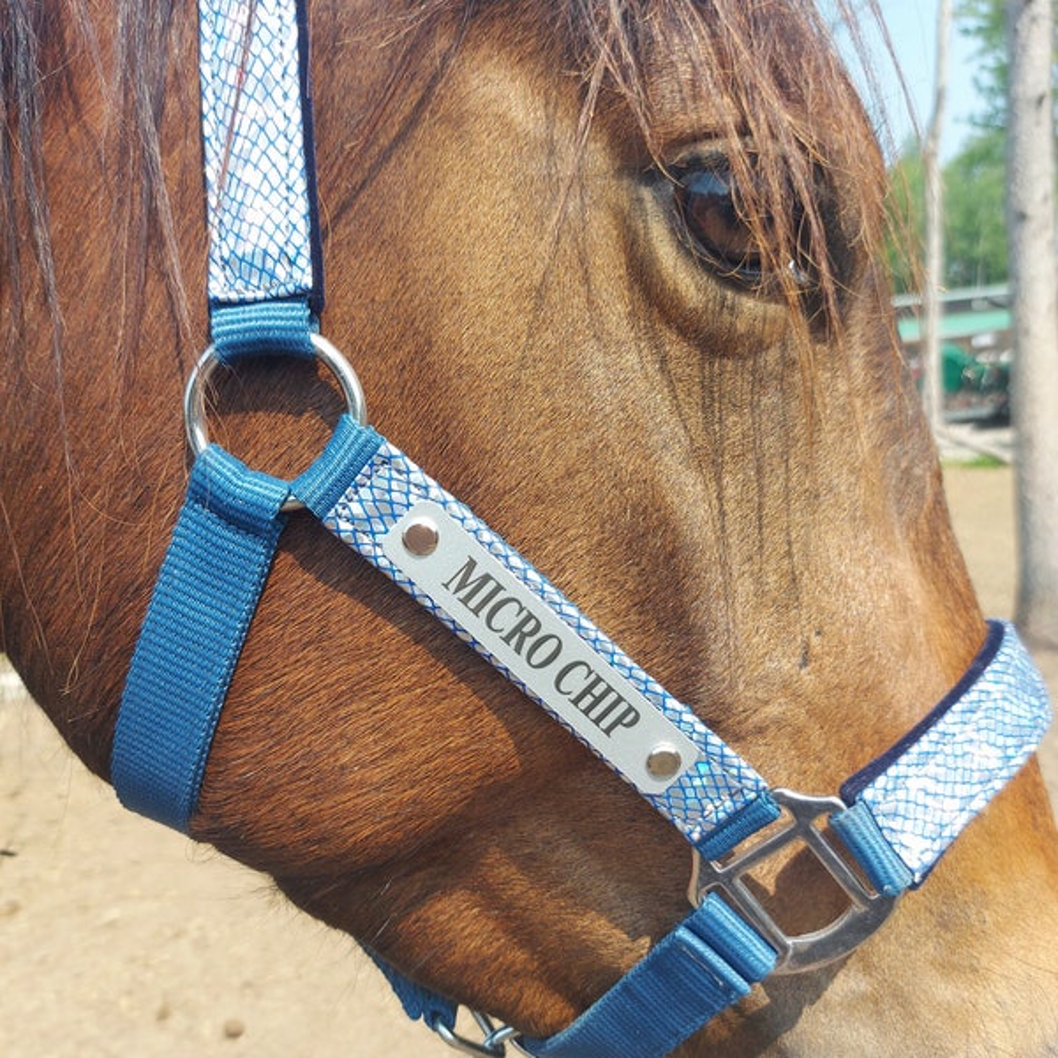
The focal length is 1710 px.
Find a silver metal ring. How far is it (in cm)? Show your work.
Position in the image: (214, 364)
Edge pixels: (184, 408), (358, 381)
Span in the image = √((358 − 184)² + (408 − 381)²) = 176 px
Physical span ≈ 5.0 cm
Depth = focal length × physical span ÷ span in the image = 1710 × 5.0 ÷ 176 = 48.6 cm
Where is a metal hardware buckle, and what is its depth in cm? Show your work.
Position in the image: (827, 859)
Edge pixels: (695, 854), (866, 938)
Span in the image = √((866 − 695)² + (938 − 854)²) = 191 px
Physical span ≈ 5.5 cm
Depth = focal length × physical span ÷ span in the image = 1710 × 5.5 ÷ 191 = 49.2 cm
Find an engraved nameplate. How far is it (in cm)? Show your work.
Position in the image: (538, 648)
Edge pixels: (401, 521), (683, 774)
Span in the image = √((683 − 401)² + (774 − 521)²) = 379 px
Physical span ≈ 10.7 cm
Depth = focal length × physical span ÷ span in the image = 1710 × 10.7 ÷ 379 = 48.3 cm
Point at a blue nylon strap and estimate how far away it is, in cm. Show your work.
Position in the image: (193, 637)
Edge pixels: (143, 813), (242, 464)
Span in the image = √((242 − 143)² + (813 − 464)²) = 363 px
Physical span ≈ 10.3 cm
Depth = focal length × physical span ÷ span in the image = 1710 × 10.3 ÷ 363 = 48.5 cm
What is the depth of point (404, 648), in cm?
48.9
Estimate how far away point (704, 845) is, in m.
0.493
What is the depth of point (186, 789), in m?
0.492
